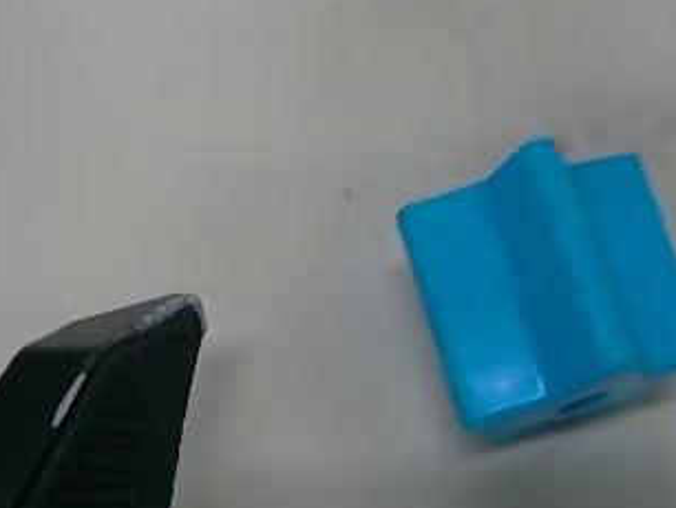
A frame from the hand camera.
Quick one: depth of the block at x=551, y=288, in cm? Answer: 9.9 cm
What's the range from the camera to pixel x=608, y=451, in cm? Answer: 11.0 cm
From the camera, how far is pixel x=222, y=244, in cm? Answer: 12.5 cm
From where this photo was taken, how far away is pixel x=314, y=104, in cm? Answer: 13.5 cm
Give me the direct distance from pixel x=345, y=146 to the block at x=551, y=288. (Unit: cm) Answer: 4.5 cm
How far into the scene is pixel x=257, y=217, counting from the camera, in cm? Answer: 12.7 cm
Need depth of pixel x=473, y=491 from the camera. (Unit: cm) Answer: 11.0 cm
